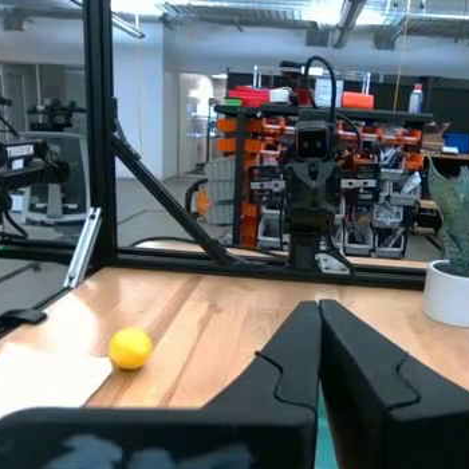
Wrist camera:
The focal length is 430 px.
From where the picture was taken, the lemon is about 0.447 metres away.
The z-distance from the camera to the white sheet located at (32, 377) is 0.417 metres.
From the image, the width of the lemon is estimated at 0.043 metres.
